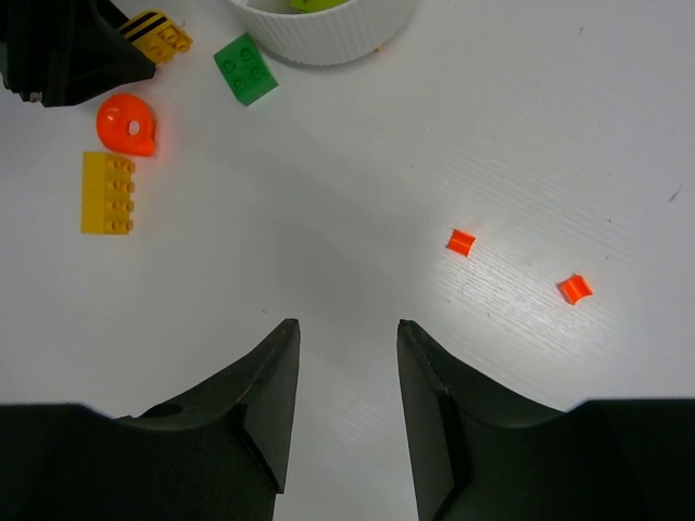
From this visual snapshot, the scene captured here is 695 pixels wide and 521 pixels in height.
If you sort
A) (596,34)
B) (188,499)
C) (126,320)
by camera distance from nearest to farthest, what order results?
(188,499), (596,34), (126,320)

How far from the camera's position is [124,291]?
361mm

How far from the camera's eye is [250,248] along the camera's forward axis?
0.343 meters

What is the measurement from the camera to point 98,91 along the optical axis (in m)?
0.301

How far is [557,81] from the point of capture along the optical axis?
0.304m

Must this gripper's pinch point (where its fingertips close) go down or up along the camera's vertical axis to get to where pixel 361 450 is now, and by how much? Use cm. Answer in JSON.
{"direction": "down", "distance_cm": 12.6}

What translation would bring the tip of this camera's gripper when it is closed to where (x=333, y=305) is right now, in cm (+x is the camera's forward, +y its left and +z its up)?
(18.7, 1.4, -0.9)

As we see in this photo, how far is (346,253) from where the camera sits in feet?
1.091

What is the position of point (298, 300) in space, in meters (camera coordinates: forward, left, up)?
(0.340, 0.046, -0.027)

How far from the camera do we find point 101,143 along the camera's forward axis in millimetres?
358

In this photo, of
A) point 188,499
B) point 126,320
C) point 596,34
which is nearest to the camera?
point 188,499

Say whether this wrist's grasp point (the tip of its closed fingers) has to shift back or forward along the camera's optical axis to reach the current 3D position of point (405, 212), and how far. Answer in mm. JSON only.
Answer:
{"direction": "forward", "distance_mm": 176}

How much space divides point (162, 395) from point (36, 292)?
0.147 m

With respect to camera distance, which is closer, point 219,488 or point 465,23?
point 219,488

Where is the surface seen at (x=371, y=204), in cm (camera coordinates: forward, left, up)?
(32.8, -1.2, 4.7)

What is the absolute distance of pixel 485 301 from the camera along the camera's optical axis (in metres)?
0.319

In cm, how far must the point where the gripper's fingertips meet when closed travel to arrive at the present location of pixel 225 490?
8.8

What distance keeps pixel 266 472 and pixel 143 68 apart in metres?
0.324

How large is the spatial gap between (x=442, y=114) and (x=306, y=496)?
32.1cm

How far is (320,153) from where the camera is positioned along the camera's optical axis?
33.1 cm

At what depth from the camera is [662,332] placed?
30.3 centimetres

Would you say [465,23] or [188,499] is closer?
[188,499]

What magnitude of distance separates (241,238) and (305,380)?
0.411 ft

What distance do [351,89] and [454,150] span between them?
91mm

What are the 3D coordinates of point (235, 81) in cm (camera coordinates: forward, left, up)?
(31.7, 9.0, 13.8)

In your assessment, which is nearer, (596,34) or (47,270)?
(596,34)

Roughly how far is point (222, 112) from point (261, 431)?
312mm
